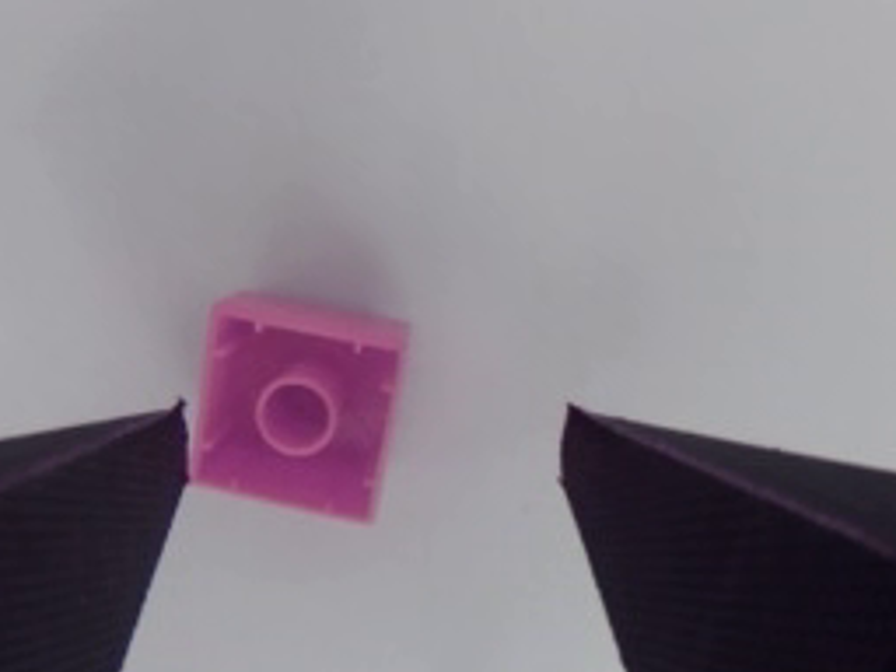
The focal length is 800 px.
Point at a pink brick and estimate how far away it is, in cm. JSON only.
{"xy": [302, 362], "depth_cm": 12.8}
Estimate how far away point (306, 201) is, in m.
0.143
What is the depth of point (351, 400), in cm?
12.8
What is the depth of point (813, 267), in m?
0.135
